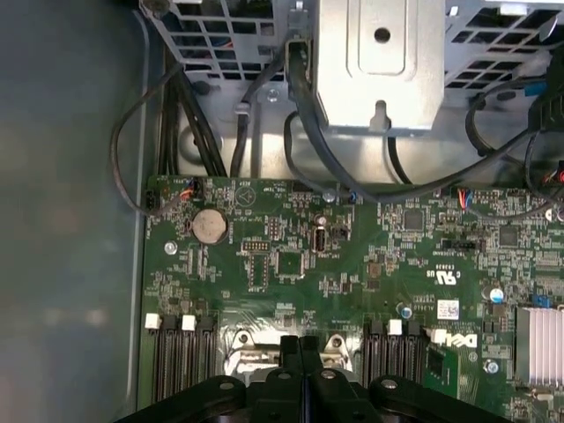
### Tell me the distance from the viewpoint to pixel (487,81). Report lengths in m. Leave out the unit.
0.206

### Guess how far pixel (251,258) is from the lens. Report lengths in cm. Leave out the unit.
21.1

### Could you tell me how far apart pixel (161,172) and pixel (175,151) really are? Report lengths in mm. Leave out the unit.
17

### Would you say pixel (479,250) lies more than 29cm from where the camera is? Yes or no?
No

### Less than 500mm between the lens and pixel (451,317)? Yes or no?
Yes

